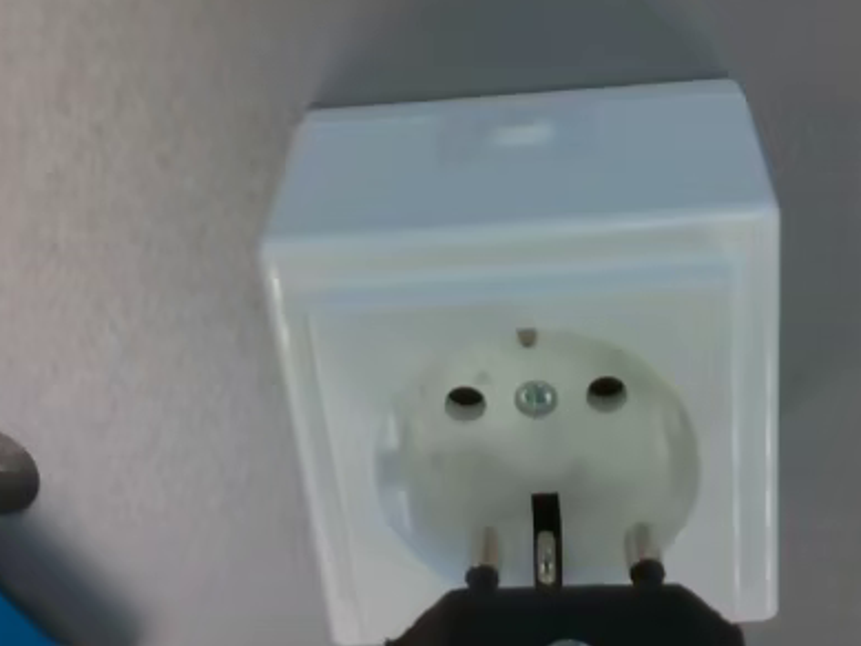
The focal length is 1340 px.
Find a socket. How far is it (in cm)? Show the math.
Position in the image: (525, 284)
Endpoints: (284, 377), (775, 348)
Size in the image = sqrt((775 - 284)^2 + (377 - 348)^2) = 492 px
Real size ≈ 5.8 cm
Distance = focal length * real size / size in the image = 1340 * 5.8 / 492 = 15.8 cm
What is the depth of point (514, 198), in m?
0.160
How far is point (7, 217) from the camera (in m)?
0.203
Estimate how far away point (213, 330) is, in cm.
21.2
